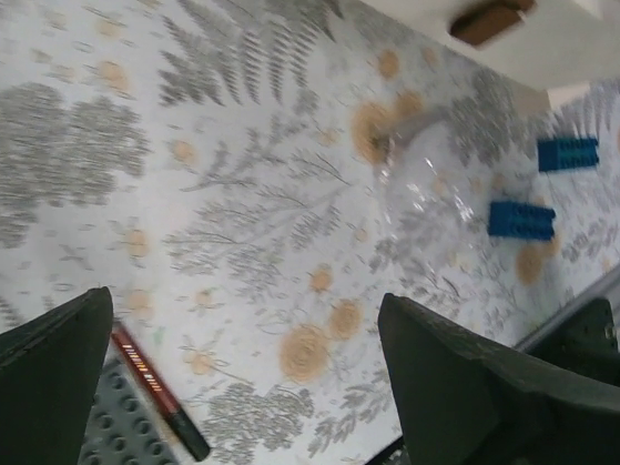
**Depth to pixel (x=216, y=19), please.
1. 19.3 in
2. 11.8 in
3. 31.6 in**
2. 11.8 in

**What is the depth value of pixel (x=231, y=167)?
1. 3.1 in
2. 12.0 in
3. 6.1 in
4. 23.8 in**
2. 12.0 in

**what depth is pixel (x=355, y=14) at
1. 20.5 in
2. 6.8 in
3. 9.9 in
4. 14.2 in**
4. 14.2 in

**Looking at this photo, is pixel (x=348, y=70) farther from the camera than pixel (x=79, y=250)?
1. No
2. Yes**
2. Yes

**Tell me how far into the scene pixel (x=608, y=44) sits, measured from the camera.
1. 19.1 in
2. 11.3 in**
2. 11.3 in

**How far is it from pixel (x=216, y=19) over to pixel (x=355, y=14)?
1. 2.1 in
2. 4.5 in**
2. 4.5 in

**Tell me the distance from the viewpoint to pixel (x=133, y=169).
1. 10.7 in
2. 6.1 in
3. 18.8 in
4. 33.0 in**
1. 10.7 in

